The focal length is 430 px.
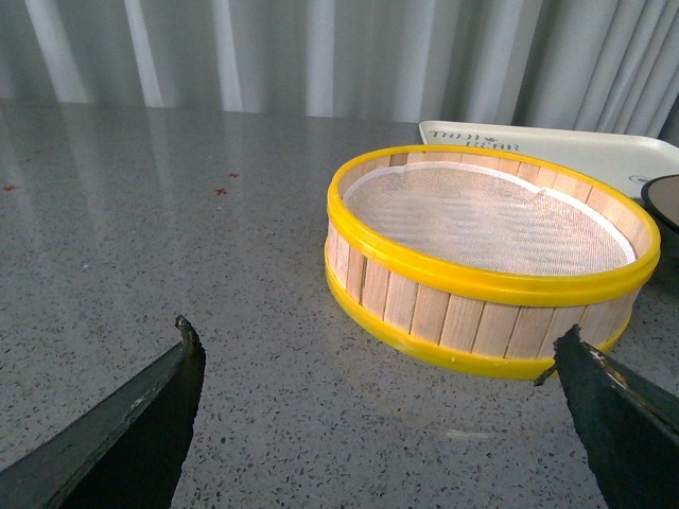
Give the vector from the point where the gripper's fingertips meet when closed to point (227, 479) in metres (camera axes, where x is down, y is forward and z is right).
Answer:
(0.073, 0.080, -0.057)

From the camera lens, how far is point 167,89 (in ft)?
2.318

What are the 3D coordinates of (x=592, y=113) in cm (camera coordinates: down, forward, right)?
(-24.6, 69.9, 42.2)

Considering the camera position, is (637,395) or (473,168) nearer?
(637,395)

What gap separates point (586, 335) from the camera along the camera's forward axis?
23.2cm

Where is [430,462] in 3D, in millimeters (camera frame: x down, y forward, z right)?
(92, 193, 42)

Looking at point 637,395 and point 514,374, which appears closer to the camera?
point 637,395

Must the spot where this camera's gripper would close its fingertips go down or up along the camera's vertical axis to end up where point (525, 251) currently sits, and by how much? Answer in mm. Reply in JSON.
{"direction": "up", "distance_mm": 28}

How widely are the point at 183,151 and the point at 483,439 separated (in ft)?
1.643

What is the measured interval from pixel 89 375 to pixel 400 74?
0.641 m

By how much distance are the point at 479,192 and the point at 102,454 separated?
0.372 meters

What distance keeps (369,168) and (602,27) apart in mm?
525

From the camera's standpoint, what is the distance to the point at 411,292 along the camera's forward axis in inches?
9.05

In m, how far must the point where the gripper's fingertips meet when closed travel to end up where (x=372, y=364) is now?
0.147

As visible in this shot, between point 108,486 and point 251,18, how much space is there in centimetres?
70.9

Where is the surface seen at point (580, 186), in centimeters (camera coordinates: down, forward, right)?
(-6.1, 34.0, 19.5)

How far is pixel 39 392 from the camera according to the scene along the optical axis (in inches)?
8.49

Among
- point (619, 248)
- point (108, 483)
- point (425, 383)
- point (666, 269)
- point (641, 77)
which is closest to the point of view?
point (108, 483)

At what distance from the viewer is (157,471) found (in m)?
0.079

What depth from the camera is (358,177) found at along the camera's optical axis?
0.345 metres

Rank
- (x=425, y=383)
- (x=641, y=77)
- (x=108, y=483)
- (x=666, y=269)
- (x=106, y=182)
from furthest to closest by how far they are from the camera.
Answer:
(x=641, y=77), (x=106, y=182), (x=666, y=269), (x=425, y=383), (x=108, y=483)

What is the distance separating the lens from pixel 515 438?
206 millimetres

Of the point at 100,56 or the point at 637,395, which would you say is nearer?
the point at 637,395

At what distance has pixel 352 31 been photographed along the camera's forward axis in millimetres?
654

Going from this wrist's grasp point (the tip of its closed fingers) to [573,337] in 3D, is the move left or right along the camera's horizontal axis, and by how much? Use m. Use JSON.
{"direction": "right", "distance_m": 0.045}

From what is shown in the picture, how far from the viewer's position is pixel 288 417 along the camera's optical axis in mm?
210

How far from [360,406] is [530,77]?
0.688 m
